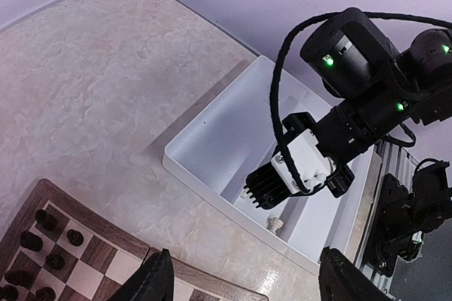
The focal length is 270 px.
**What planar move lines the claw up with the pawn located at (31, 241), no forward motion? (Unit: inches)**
left 7.6 inches and down 3.1 inches

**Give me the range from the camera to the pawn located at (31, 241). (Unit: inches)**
6.9 inches

